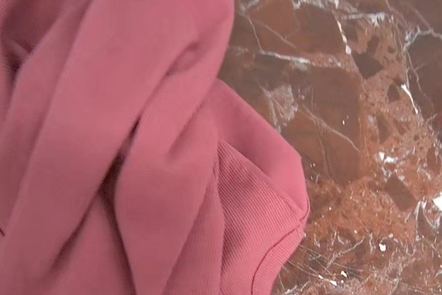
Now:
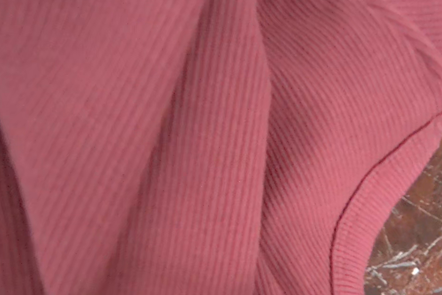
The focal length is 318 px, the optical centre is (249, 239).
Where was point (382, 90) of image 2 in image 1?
[272, 217]
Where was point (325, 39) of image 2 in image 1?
[246, 197]
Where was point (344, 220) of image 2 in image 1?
[257, 274]
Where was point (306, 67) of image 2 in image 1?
[238, 209]
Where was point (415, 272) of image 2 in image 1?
out of view
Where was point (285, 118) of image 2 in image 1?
[230, 230]
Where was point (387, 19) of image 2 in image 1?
[272, 189]
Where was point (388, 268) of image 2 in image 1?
out of view
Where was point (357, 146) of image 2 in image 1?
[262, 241]
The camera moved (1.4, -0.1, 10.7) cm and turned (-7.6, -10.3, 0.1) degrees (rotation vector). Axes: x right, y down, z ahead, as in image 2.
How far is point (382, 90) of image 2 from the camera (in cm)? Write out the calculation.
Match in image 1: (272, 217)
Lens distortion: small, but non-square pixels can throw off triangulation
Estimated depth ≈ 8.9 cm
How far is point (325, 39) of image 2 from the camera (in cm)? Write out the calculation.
Match in image 1: (246, 197)
Lens distortion: small, but non-square pixels can throw off triangulation
Estimated depth ≈ 8.5 cm
